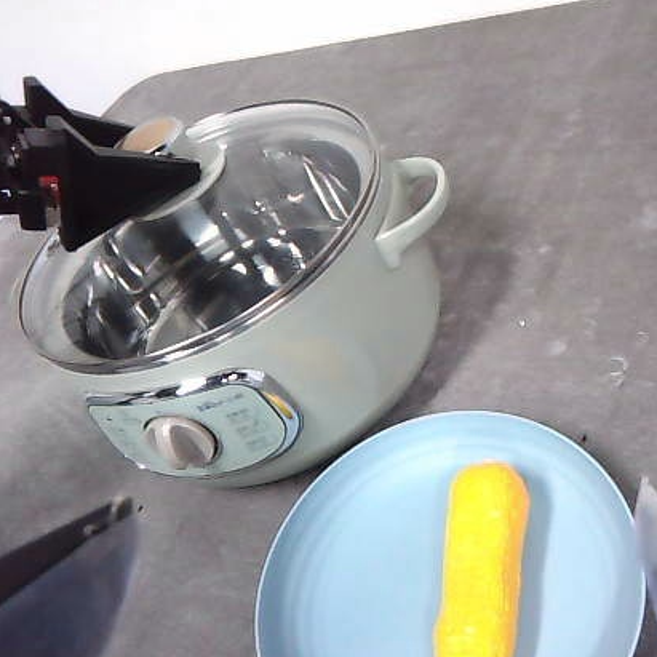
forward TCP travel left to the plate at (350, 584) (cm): 21
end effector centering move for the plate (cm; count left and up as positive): 2, -18
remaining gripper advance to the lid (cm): 41
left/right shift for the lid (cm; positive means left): 15
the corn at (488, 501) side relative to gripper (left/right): right
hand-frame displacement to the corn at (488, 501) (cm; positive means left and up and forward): -5, -11, 20
